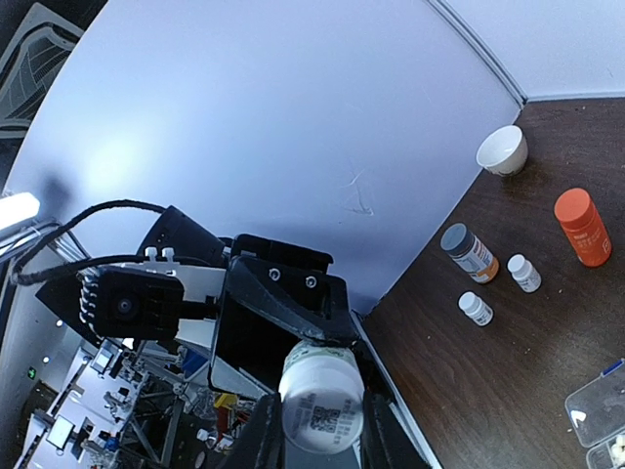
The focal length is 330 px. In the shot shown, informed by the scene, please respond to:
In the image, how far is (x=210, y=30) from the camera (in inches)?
23.21

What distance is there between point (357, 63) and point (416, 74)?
0.474ft

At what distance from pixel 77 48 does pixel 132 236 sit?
1.533 feet

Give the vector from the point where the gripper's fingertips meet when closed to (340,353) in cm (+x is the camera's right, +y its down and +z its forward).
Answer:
(0.6, -1.3, 1.5)

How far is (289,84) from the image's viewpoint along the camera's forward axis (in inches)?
25.65

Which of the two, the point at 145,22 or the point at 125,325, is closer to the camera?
the point at 125,325

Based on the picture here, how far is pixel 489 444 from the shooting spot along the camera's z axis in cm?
32.2

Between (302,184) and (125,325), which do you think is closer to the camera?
(125,325)

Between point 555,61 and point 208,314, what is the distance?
79.6cm

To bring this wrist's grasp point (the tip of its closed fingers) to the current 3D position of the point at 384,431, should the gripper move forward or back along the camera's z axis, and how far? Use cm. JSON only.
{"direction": "back", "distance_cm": 2.3}

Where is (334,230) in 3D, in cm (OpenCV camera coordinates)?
(3.9, -0.4, 74.9)

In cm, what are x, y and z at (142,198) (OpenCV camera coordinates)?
(-38.3, -7.2, 65.4)

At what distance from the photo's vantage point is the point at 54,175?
0.597 m

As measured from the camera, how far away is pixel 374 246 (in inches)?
30.49

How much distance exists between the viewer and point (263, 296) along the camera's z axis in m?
0.151

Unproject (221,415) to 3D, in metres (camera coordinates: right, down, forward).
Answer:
(-0.318, 0.607, 0.950)

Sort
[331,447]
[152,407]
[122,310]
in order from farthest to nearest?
[152,407] > [122,310] > [331,447]

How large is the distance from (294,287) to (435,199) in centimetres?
67.6

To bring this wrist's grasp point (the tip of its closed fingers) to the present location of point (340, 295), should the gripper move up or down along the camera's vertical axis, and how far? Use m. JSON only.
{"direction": "up", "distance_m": 0.020}

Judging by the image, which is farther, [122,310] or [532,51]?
[532,51]

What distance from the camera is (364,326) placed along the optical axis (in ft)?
2.395

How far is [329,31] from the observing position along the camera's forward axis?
634 mm

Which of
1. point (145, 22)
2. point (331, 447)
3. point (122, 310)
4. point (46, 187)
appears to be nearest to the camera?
point (331, 447)

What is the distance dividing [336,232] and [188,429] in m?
3.668

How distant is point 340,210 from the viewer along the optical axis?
74.0cm

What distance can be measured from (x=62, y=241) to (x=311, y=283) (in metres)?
0.753

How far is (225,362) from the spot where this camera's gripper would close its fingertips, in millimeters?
89
